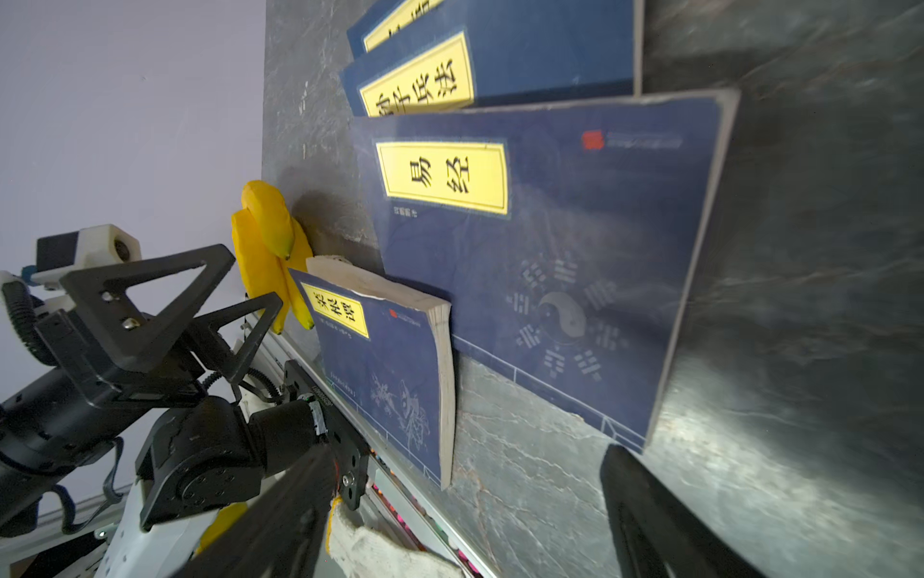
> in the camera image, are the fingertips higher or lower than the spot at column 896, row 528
Higher.
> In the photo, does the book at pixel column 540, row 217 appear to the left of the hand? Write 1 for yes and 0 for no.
0
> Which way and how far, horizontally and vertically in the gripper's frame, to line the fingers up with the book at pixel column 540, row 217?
3.4 centimeters to the right; 4.6 centimeters up.
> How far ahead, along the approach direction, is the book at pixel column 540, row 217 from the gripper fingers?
About 7.6 centimeters.
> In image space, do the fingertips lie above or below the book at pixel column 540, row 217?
Below.
